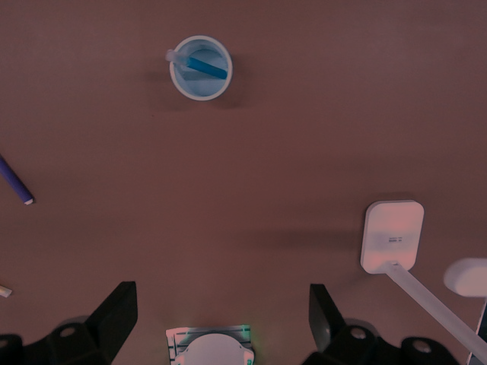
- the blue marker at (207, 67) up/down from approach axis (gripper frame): up by 21 centimetres
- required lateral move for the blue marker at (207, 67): left
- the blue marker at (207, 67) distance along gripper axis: 34 centimetres
